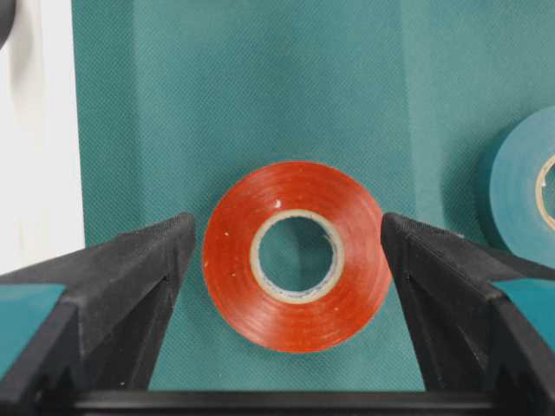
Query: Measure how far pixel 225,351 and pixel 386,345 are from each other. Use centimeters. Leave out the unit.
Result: 6.7
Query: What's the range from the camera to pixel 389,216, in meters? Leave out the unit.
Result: 0.156
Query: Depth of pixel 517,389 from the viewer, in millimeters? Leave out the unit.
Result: 88
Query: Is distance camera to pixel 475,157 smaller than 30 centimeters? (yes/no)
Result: yes
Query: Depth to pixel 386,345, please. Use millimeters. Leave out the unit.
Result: 231
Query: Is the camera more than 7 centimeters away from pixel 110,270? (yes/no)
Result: yes
